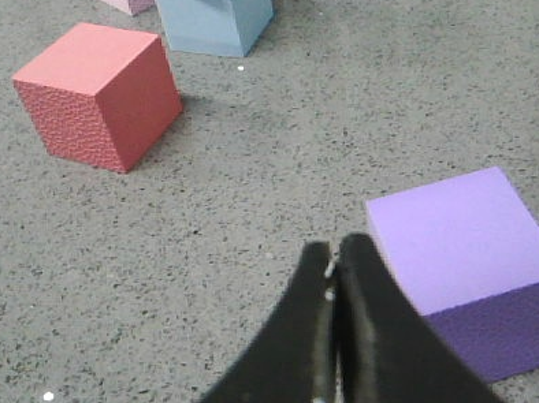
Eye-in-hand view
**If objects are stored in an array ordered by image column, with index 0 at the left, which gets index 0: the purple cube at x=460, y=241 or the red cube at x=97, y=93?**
the red cube

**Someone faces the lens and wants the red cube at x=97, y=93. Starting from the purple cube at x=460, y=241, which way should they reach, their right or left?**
right

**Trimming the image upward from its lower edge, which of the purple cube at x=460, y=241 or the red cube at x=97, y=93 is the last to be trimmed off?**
the red cube

